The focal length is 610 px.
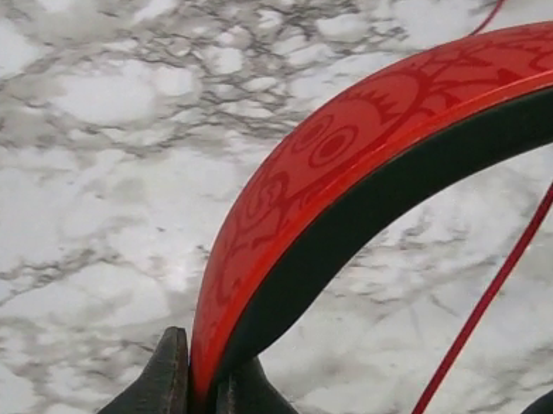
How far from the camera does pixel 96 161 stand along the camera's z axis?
474 millimetres

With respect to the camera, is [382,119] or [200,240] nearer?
[382,119]

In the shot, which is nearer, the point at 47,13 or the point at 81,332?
the point at 81,332

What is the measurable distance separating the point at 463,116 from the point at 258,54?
407 mm

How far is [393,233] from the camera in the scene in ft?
1.508

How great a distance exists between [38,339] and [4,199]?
11.3cm

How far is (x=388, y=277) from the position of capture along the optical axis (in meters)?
0.455

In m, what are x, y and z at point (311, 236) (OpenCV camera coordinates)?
(0.006, 0.005, 0.099)

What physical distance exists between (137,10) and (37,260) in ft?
0.697

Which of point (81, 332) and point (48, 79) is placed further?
point (48, 79)

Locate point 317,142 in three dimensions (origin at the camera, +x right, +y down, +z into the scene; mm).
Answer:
(7, -11, 106)

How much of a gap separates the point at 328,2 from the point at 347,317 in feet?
0.795

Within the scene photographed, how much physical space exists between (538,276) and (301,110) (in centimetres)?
21.3

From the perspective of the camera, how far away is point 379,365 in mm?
445

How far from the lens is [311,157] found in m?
0.104

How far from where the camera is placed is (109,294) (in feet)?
1.500

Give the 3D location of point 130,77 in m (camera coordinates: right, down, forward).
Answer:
(-0.115, -0.101, 0.485)

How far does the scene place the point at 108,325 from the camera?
17.86 inches

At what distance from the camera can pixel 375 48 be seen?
0.483m

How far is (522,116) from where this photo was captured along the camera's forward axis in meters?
0.095

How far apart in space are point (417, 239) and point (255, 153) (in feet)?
0.452

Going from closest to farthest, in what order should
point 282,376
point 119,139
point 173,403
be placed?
point 173,403
point 282,376
point 119,139

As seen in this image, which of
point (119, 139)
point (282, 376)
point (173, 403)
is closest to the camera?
point (173, 403)
